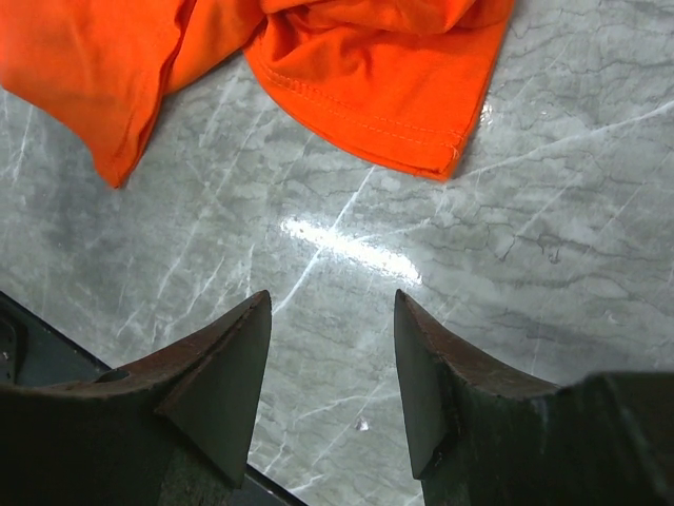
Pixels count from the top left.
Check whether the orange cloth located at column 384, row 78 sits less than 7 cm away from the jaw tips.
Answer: nope
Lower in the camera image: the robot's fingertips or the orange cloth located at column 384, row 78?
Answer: the robot's fingertips
